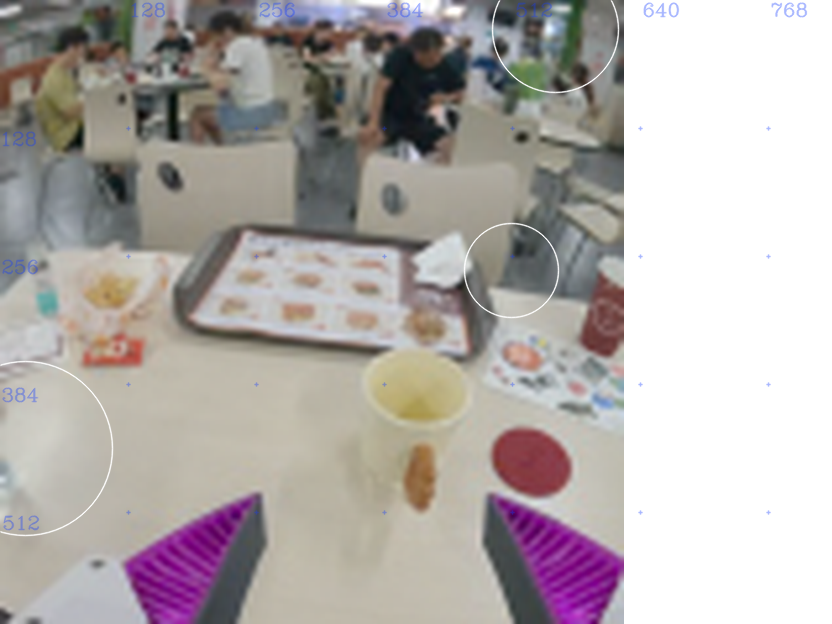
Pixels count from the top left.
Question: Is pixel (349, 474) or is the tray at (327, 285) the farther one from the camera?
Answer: tray at (327, 285)

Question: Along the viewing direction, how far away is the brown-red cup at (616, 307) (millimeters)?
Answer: 504

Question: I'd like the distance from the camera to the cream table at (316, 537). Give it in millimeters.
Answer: 355

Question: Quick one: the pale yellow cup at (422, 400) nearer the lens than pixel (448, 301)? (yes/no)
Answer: Yes.

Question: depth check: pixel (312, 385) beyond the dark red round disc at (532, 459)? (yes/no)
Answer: Yes.

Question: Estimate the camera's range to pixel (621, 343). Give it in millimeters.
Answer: 535

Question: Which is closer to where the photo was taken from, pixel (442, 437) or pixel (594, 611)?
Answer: pixel (594, 611)

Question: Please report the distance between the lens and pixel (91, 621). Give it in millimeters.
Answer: 69

